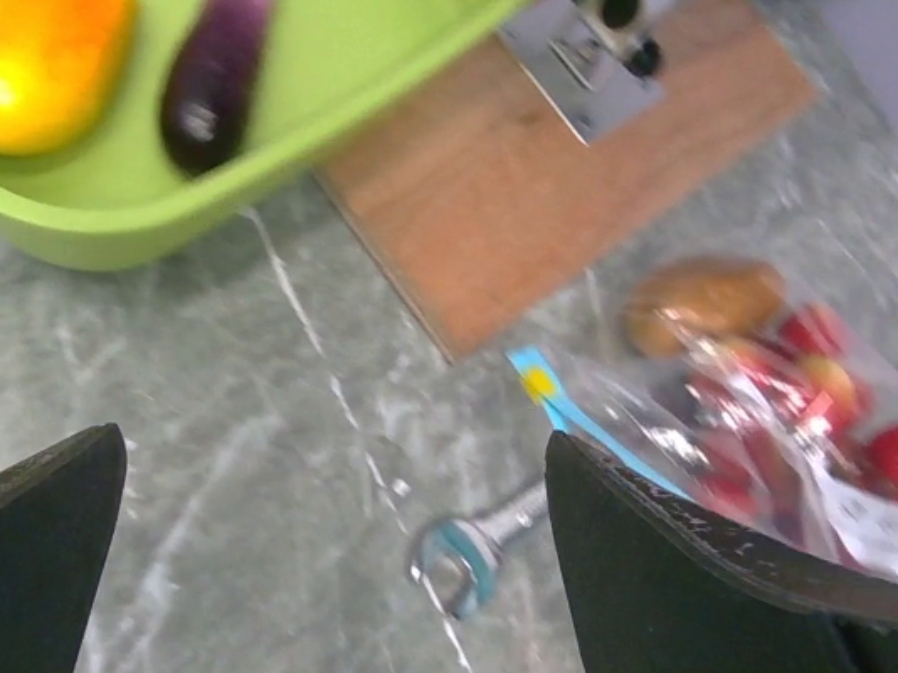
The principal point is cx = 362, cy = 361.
How is the eggplant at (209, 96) positioned relative to the camera? Give its x, y, z in metres, where the axes are x right, y down, z forward.
[-0.067, -0.116, 0.317]
